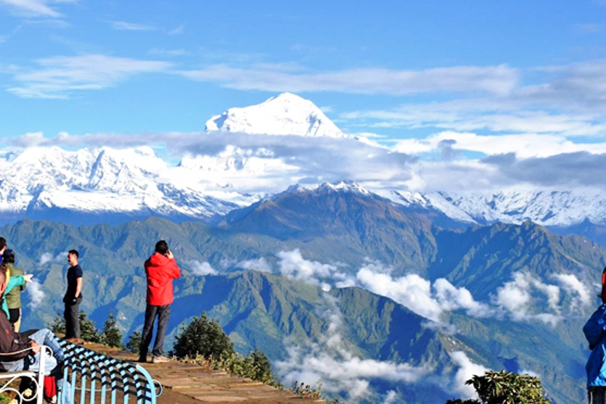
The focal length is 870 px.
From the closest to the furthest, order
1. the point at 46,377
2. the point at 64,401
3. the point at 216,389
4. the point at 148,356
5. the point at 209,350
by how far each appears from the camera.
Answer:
the point at 64,401, the point at 46,377, the point at 216,389, the point at 148,356, the point at 209,350

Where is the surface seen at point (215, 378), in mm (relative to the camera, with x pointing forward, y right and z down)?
(14979, -1509, 3037)

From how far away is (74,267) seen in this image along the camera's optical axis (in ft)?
58.6

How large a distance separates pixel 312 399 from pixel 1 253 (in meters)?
7.09

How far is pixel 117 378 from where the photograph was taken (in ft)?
21.3

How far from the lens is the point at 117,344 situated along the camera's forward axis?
70638mm

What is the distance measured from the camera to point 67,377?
729cm

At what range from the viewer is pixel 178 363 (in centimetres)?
1675

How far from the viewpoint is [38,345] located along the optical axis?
9.61 m

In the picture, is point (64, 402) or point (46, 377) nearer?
point (64, 402)

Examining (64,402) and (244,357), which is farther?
(244,357)

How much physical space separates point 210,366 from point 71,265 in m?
3.80

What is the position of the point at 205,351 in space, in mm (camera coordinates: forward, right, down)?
(60889, -6849, 10434)

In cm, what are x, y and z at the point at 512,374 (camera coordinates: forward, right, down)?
(1313, 311, 257)

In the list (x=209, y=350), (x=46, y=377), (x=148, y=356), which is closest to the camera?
(x=46, y=377)

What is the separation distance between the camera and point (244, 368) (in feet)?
156

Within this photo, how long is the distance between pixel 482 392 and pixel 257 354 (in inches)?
2499

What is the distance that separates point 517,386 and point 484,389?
1.52 ft

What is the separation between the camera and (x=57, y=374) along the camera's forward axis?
8483 mm

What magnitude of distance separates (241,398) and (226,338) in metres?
55.3

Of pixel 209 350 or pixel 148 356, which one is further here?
pixel 209 350

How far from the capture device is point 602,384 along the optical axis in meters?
8.15

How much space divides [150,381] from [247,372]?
113ft
